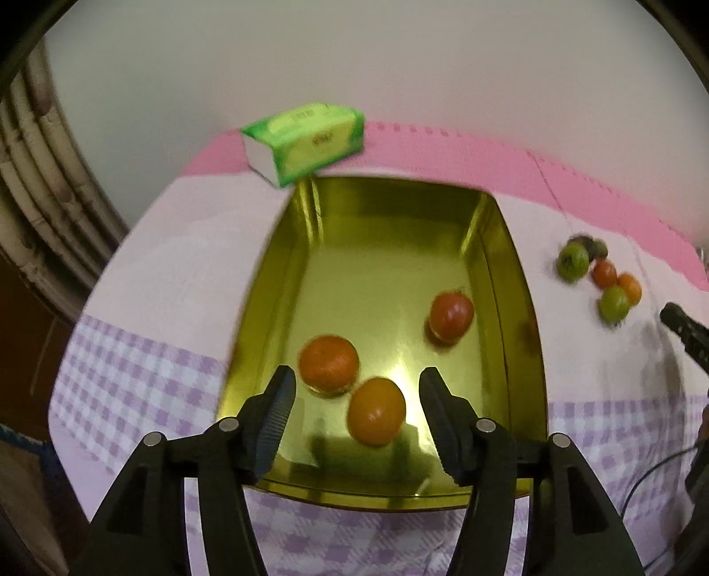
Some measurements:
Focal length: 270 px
how far between the point at (x=375, y=158) and the point at (x=176, y=447)
Options: 357 millimetres | 681 millimetres
Answer: 357 millimetres
Camera-wise, the point at (x=375, y=158) or the point at (x=232, y=292), which is closer?
Options: the point at (x=232, y=292) | the point at (x=375, y=158)
Answer: the point at (x=232, y=292)
I want to know how far the point at (x=206, y=384) is from the camera.
Options: 111 millimetres | 262 millimetres | 171 millimetres
Answer: 171 millimetres
For this image, determine the depth of the point at (x=176, y=447).
Options: 153 millimetres | 64 millimetres | 99 millimetres
Answer: 64 millimetres
Looking at this photo, is the point at (x=446, y=498) or the point at (x=343, y=110) farther from where the picture was taken?
Options: the point at (x=446, y=498) | the point at (x=343, y=110)
Answer: the point at (x=343, y=110)
